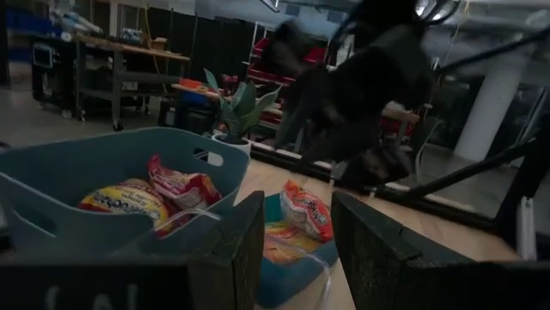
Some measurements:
Q1. How far am I from the larger teal bin at pixel (52, 172), measured at the fingertips?
[A] 0.17 metres
[B] 0.76 metres
[C] 0.35 metres
A1. C

Q2. Would the small teal bin at pixel (285, 279) remain out ahead of the end effector after it moves 0.06 metres forward?
[A] Yes
[B] No
A2. A

Q3. Q: how far are the fingertips from the orange Maruchan noodle packet at pixel (306, 212)?
[A] 0.29 metres
[B] 0.14 metres
A3. A

